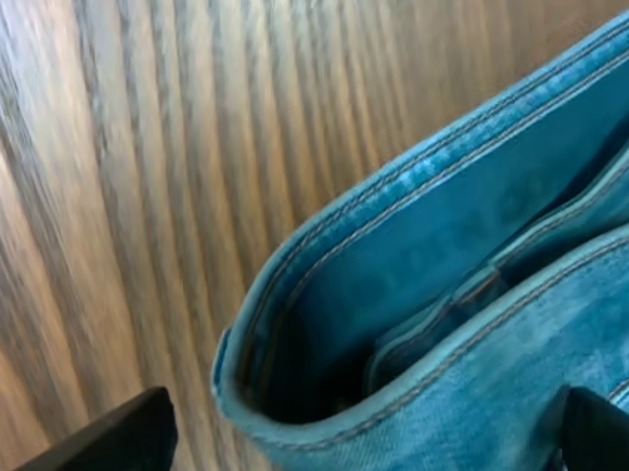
Prompt: Measure the straight-line distance from the waistband at [387, 323] to point [320, 320].
Response: 1.6 cm

Prompt: Depth reading at the waistband at [387, 323]?
[A] 23.1 cm
[B] 11.5 cm
Response: B

Prompt: Is point [198, 465] nearer than 20 cm to the camera or not?
[A] Yes
[B] No
Response: A

Prompt: the depth at point [320, 320]?
[A] 6.3 cm
[B] 11.2 cm
Response: B

Prompt: how far away is point [21, 155] from the camera in this shot
[A] 5.6 cm
[B] 1.5 cm
[C] 10.9 cm
[D] 2.9 cm
Response: C

Prompt: How far away does point [86, 158] sit from the point where this was shot?
[A] 11.1 cm
[B] 6.2 cm
Response: A

Prompt: Can you tell how far point [131, 159] is from the camera?
[A] 11.1 cm
[B] 24.0 cm
[C] 51.7 cm
[D] 5.2 cm
Response: A

Prompt: Guess how far point [52, 242] is from the lens.
[A] 24.5 cm
[B] 11.4 cm
Response: B

